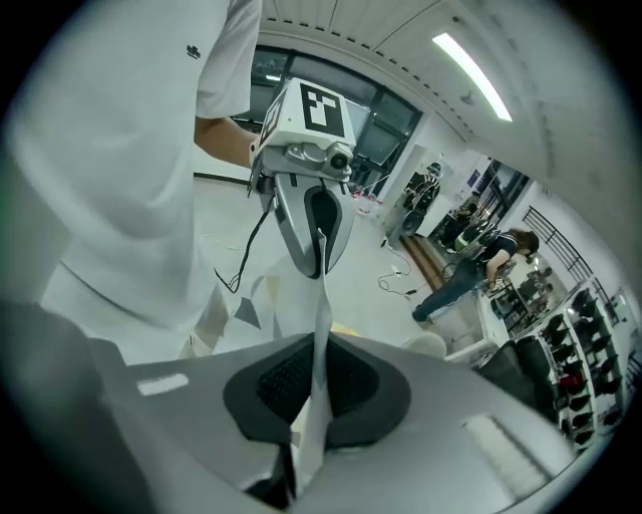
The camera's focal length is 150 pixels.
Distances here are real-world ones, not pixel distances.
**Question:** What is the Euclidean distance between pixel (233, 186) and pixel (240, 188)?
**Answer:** 146 mm or so.

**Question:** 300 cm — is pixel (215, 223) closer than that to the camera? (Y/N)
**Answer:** Y.

